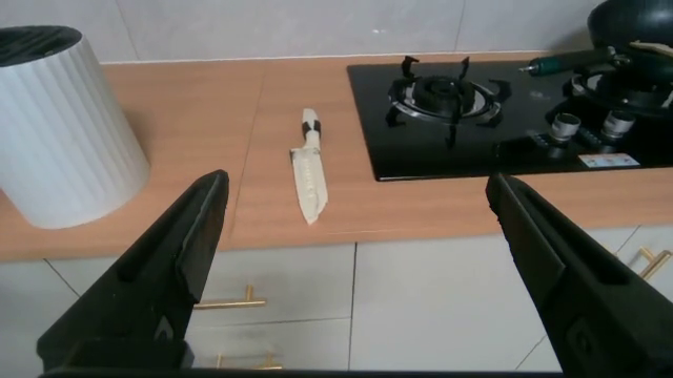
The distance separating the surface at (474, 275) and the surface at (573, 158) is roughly 24.1cm.
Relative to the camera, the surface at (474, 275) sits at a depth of 50.5cm.
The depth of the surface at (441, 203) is 44.9cm.
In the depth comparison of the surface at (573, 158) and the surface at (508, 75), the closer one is the surface at (573, 158).
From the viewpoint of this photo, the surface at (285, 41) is 80.1cm away.
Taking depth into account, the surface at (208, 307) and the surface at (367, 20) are 68.1cm apart.
